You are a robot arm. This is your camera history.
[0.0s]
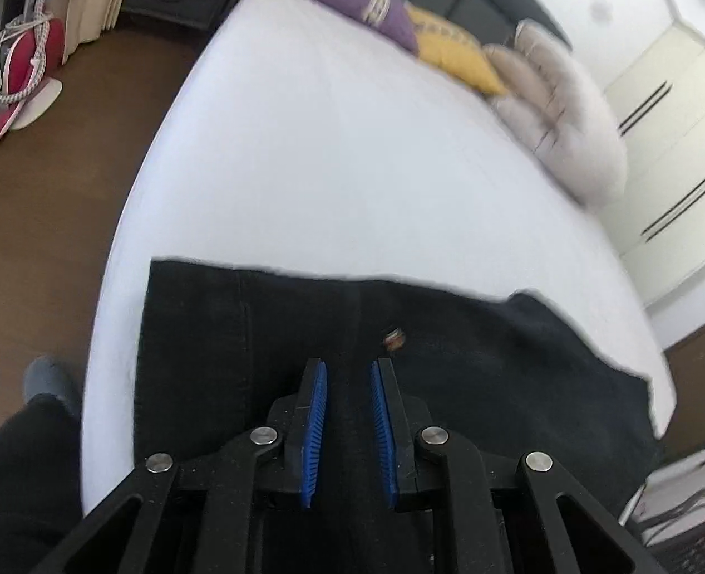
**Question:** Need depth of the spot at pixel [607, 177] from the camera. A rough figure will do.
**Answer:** about 95 cm

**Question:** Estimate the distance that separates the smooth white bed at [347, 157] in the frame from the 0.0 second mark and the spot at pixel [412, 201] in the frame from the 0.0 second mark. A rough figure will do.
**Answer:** about 8 cm

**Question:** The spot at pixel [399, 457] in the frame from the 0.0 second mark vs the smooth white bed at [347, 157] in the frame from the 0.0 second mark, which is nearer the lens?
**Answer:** the spot at pixel [399, 457] in the frame from the 0.0 second mark

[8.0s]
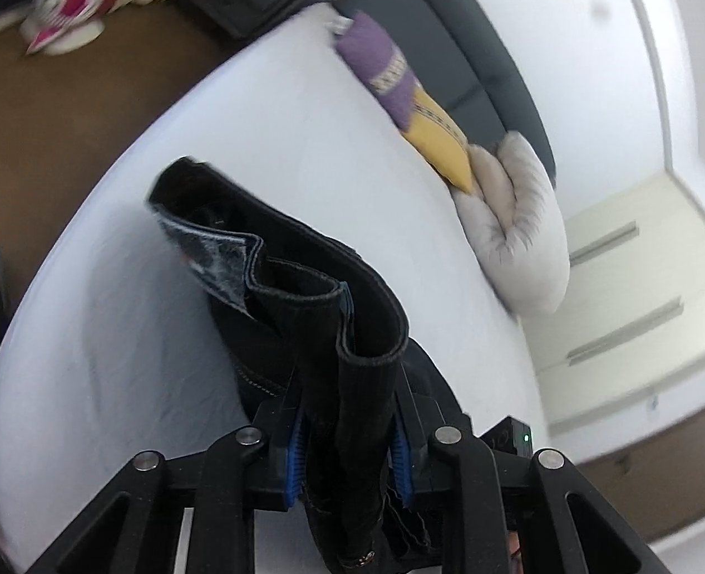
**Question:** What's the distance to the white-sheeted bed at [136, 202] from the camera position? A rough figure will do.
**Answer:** about 20 cm

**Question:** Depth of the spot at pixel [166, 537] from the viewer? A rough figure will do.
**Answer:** about 5 cm

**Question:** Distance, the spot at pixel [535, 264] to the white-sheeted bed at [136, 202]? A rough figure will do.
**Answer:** about 130 cm

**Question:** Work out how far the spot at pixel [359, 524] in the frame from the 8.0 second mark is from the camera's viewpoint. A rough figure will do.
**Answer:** about 10 cm

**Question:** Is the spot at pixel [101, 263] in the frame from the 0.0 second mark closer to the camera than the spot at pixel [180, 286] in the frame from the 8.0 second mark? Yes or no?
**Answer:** no

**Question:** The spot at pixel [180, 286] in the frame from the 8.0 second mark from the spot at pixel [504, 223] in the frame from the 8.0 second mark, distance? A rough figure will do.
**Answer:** about 140 cm

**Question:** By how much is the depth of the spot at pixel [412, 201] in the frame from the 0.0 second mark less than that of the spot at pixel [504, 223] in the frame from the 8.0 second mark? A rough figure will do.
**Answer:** 99 cm

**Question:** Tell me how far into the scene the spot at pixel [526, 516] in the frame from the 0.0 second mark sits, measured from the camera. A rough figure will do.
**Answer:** about 5 cm

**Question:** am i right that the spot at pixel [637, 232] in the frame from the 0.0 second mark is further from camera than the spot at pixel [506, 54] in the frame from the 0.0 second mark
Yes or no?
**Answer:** yes

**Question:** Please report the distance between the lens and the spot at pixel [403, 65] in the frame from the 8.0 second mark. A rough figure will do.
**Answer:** about 107 cm

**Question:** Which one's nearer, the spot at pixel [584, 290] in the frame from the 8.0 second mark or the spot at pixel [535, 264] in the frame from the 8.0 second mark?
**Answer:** the spot at pixel [535, 264] in the frame from the 8.0 second mark

